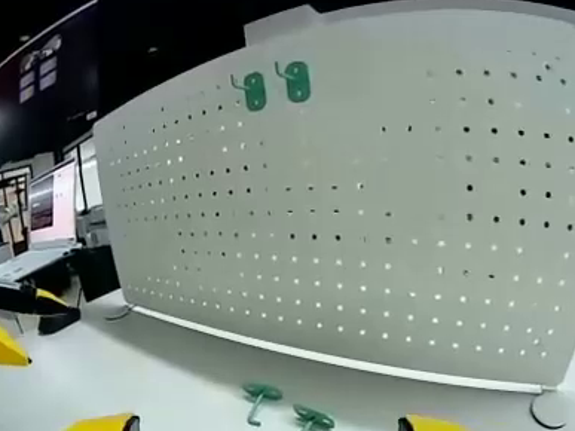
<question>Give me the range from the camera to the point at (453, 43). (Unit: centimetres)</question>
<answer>around 22.4 centimeters</answer>
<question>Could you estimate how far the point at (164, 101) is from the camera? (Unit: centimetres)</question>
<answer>around 39.7 centimeters</answer>
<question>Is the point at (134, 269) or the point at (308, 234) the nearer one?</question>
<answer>the point at (308, 234)</answer>
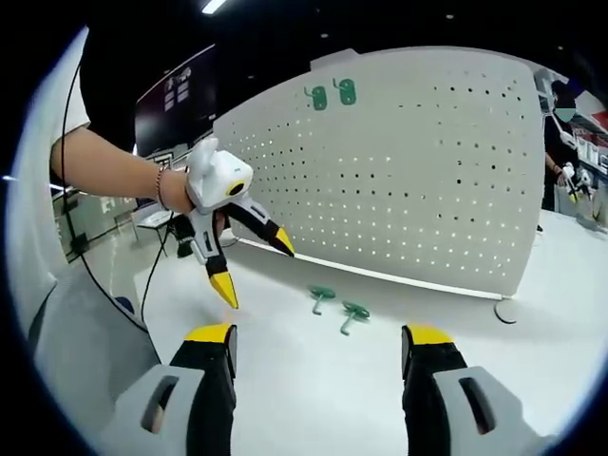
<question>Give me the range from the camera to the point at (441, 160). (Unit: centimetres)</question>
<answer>around 21.7 centimeters</answer>
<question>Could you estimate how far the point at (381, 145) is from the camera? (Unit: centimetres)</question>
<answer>around 25.9 centimeters</answer>
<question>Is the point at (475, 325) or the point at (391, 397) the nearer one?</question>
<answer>the point at (391, 397)</answer>
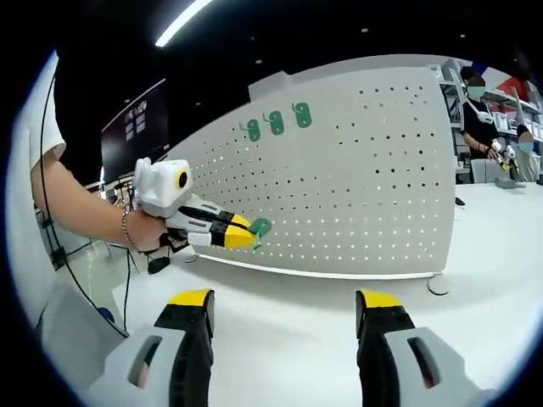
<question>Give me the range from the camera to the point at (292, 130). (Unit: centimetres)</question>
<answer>around 29.0 centimeters</answer>
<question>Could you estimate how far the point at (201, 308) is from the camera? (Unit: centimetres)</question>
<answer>around 7.5 centimeters</answer>
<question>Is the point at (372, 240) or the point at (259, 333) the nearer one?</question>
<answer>the point at (259, 333)</answer>
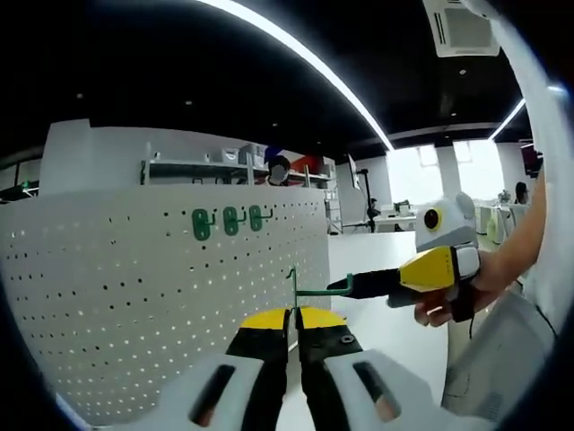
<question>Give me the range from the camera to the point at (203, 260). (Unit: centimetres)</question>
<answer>around 24.6 centimeters</answer>
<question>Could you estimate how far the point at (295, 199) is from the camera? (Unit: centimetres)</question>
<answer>around 41.7 centimeters</answer>
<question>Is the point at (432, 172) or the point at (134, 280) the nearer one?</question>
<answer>the point at (134, 280)</answer>
